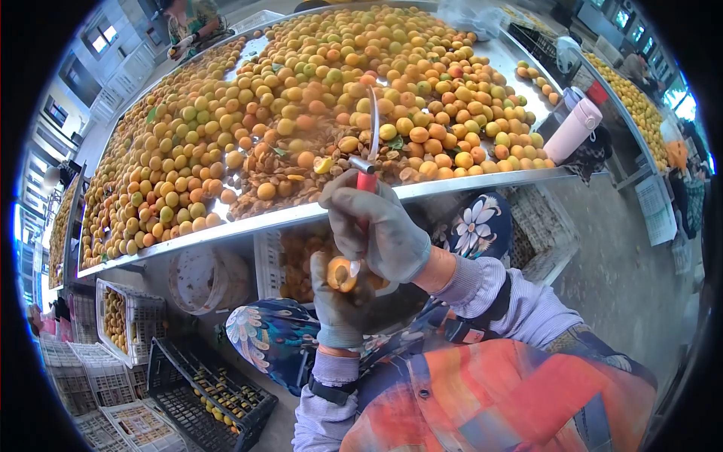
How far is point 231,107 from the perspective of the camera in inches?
18.41

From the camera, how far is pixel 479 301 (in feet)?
0.770

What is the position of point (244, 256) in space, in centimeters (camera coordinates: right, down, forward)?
(-42.1, 8.1, 70.8)

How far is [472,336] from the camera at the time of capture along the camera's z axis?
0.829ft

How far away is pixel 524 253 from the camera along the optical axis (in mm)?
783

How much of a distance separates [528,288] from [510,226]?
172mm

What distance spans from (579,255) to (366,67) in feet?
3.969

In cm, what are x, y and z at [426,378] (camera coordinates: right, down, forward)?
(6.8, 16.9, 22.6)

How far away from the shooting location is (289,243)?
0.666 meters

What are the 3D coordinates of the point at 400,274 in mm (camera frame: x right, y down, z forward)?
(31, 40, 223)

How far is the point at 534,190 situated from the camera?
0.641 metres

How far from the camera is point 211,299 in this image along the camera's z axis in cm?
57.8

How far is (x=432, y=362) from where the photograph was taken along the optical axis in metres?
0.238

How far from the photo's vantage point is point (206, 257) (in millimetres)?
801
